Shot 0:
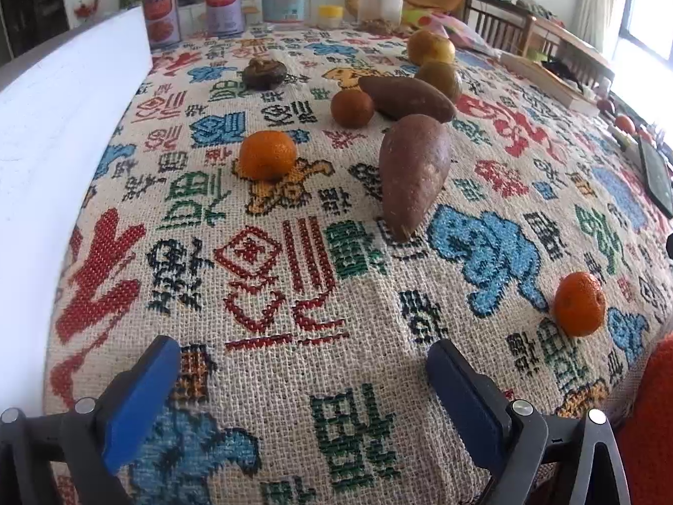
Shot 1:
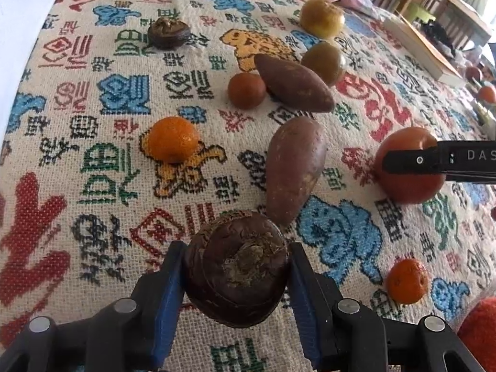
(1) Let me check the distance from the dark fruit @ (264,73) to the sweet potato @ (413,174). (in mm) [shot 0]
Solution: 189
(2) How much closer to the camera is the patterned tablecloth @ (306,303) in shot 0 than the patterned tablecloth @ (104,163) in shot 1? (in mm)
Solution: 56
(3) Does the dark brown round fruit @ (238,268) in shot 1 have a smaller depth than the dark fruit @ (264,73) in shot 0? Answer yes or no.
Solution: Yes.
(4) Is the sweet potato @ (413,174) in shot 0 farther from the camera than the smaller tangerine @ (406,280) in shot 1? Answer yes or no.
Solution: No.
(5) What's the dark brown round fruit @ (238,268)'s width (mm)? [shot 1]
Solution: 41
